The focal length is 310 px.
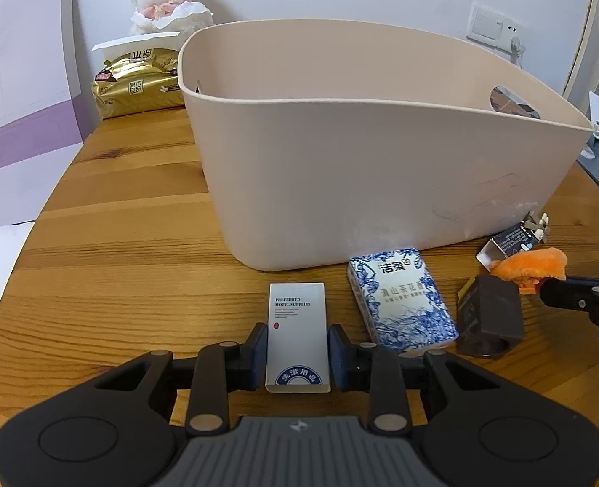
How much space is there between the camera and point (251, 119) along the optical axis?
4.12 inches

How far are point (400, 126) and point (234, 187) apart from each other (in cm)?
7.5

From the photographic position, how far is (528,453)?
39 mm

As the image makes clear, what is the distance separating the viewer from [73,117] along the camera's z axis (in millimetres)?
443

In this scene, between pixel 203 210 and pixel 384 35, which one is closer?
pixel 203 210

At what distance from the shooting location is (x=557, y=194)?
11.23 inches

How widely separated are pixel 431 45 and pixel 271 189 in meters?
0.285

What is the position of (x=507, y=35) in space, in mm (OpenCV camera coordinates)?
(479, -489, 484)

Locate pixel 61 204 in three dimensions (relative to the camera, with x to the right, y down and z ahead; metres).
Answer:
(-0.233, -0.041, 0.242)

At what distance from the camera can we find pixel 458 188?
151mm

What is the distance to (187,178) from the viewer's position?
26.3cm

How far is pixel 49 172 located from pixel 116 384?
0.670 metres

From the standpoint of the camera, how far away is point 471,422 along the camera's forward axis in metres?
0.053

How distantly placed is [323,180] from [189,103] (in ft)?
0.213

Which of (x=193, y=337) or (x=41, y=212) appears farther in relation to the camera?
(x=41, y=212)

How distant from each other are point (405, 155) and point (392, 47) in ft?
0.738

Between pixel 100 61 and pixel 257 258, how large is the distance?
0.612m

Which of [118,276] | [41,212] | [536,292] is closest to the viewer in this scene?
[536,292]

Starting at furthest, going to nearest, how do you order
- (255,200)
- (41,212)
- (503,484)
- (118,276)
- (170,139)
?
(170,139)
(41,212)
(118,276)
(255,200)
(503,484)

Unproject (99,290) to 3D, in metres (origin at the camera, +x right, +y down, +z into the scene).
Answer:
(-0.139, 0.031, 0.185)

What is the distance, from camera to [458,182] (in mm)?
147

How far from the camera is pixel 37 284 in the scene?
183mm

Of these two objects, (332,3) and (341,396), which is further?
(332,3)
